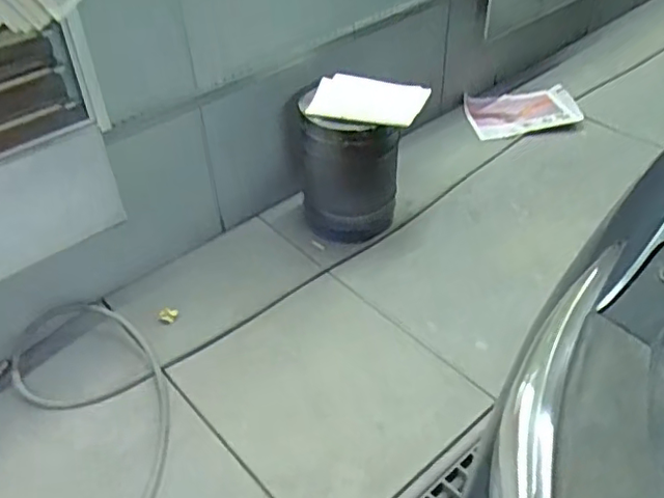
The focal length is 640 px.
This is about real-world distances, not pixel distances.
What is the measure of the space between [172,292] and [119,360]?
0.219 m

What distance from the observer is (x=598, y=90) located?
2.476m

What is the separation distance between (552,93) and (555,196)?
540mm

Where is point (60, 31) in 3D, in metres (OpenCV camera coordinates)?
(-0.522, -0.418, 1.233)

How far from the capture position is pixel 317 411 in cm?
136.2

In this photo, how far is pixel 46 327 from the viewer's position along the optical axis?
60.08 inches

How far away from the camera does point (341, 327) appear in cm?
155.8

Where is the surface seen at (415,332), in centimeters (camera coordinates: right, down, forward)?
(20.2, 20.2, 155.0)

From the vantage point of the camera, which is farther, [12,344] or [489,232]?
[489,232]

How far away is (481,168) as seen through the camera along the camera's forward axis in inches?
80.76

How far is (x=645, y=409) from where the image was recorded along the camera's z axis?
0.511 meters

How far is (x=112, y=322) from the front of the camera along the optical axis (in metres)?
1.514

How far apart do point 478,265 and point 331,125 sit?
0.520m

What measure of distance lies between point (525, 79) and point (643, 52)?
0.552 meters

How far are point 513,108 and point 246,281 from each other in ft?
4.034

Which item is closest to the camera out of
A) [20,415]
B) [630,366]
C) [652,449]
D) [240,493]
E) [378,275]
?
[652,449]

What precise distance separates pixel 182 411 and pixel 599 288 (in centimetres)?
103.1

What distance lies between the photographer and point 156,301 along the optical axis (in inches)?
62.94

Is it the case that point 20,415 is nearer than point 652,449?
No

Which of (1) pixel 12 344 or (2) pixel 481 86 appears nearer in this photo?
(1) pixel 12 344

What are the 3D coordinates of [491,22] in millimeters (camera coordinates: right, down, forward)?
(580, -825, 2332)

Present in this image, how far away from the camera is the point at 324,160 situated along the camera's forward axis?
5.113ft

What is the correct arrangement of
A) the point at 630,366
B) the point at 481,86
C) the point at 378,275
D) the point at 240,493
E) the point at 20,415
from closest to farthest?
the point at 630,366 → the point at 240,493 → the point at 20,415 → the point at 378,275 → the point at 481,86
